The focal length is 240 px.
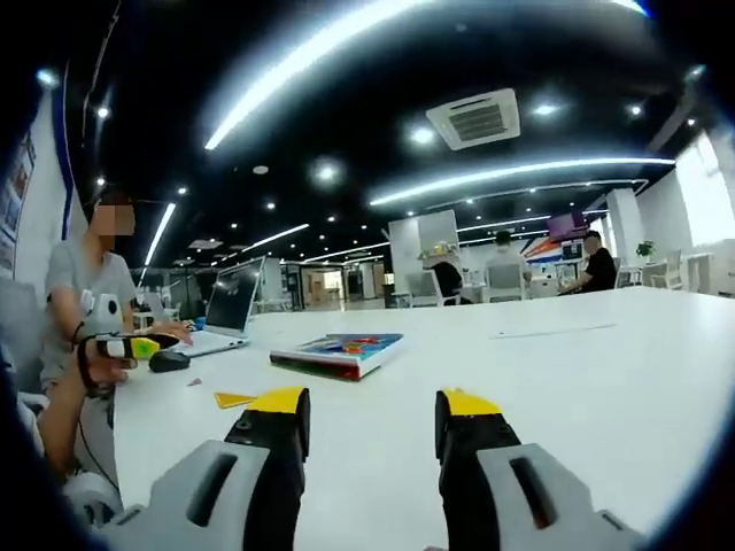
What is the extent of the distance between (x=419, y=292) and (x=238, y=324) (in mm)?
2026

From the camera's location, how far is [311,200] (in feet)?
11.719

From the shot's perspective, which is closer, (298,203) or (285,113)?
(285,113)

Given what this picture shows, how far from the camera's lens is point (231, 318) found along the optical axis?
63.0 cm

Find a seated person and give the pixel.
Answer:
(86, 299)

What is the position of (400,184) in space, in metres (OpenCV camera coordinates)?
(0.431, -1.378, 3.373)

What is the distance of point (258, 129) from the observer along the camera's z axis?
197.0 centimetres

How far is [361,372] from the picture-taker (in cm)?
32.9

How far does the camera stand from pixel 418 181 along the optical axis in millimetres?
3308

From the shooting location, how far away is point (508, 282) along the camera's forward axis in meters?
1.997

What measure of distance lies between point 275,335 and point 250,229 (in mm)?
4081

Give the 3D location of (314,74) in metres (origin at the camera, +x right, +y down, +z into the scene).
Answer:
(-0.477, -1.711, 1.456)

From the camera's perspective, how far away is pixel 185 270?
4549mm

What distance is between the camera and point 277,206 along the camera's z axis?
140.87 inches

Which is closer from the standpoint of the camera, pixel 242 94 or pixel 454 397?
pixel 454 397

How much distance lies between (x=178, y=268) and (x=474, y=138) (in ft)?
20.785

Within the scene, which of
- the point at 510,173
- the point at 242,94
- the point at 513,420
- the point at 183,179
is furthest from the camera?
the point at 510,173

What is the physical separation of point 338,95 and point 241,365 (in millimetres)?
2278
